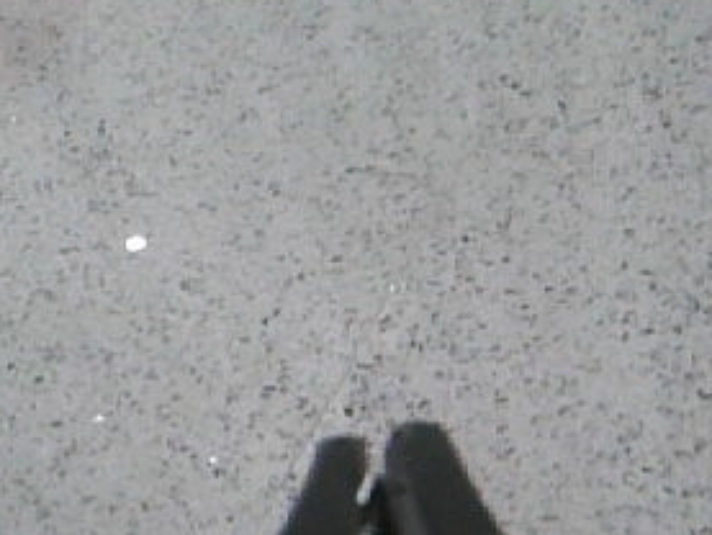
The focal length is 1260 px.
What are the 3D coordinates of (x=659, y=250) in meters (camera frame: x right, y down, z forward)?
(0.078, -0.004, 0.326)

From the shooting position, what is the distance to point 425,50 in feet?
1.301

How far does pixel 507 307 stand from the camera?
323 mm

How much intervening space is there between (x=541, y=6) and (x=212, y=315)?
150mm

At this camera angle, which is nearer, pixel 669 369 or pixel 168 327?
pixel 669 369

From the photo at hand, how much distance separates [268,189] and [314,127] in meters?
0.027

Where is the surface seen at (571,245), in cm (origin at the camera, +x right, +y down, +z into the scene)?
(5.7, -0.6, 33.2)

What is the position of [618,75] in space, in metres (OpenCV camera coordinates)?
(0.078, -0.057, 0.372)

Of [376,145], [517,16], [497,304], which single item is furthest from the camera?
[517,16]

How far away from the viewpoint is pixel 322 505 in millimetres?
99

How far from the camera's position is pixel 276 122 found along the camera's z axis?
387mm

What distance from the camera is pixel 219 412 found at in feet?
1.043

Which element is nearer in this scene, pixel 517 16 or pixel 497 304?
pixel 497 304

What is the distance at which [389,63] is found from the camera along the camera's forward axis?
0.396m

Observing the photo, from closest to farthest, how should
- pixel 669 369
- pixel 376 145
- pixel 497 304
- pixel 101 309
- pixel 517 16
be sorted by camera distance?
pixel 669 369 → pixel 497 304 → pixel 101 309 → pixel 376 145 → pixel 517 16

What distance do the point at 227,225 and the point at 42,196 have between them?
0.206ft

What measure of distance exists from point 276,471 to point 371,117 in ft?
0.403

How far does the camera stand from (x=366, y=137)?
374 mm

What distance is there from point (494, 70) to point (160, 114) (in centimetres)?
10.6

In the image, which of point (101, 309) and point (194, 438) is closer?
point (194, 438)

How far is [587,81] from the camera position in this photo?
1.226ft

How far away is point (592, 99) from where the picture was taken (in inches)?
14.49
